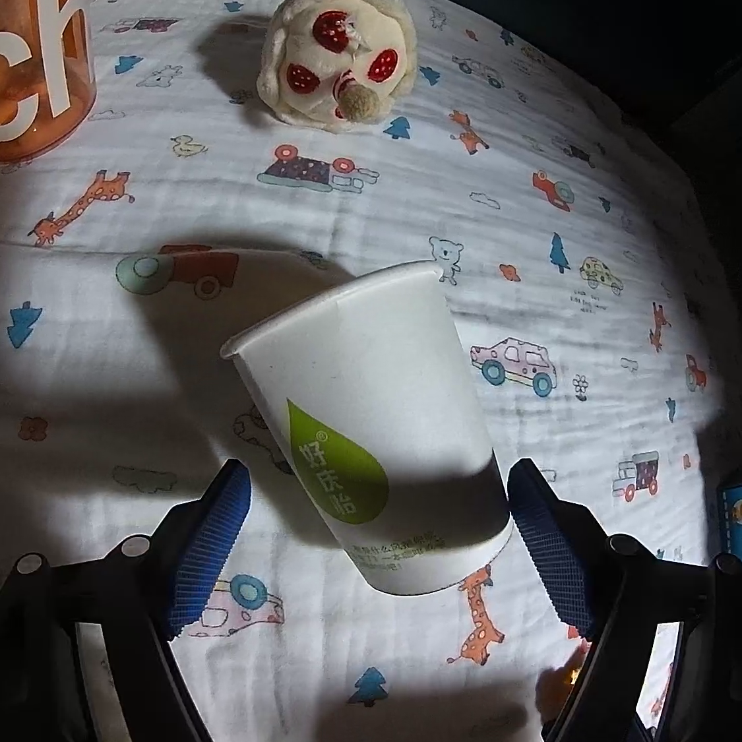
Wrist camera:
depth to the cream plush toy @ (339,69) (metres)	0.14
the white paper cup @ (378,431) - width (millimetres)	50
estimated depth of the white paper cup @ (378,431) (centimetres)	9
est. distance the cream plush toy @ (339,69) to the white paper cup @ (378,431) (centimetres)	15
